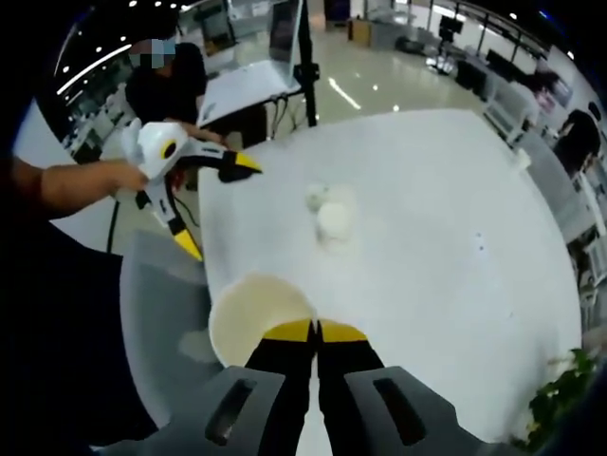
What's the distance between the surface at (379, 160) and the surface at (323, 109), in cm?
about 195.1 cm
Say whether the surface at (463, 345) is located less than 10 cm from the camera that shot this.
no
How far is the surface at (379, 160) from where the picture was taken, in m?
about 0.466 m
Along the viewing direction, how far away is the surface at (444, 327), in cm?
about 29.4 cm
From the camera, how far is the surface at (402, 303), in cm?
about 32.4 cm
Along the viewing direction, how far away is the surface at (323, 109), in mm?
about 1996 mm
